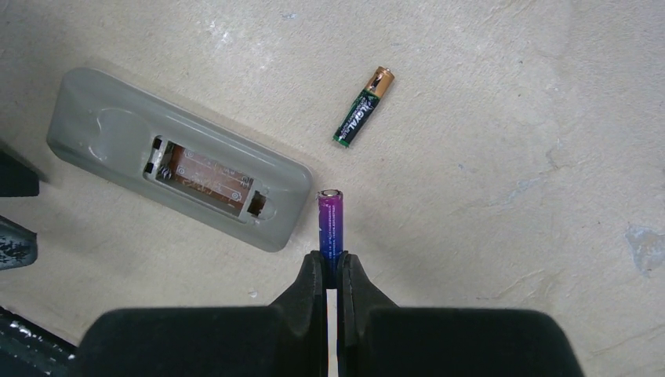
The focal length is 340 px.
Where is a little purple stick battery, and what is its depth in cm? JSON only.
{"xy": [328, 196], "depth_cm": 13.6}
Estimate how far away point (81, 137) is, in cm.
16.4
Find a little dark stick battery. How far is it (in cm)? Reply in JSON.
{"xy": [365, 102], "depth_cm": 16.9}
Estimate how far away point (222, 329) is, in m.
0.032
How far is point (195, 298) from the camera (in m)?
0.204
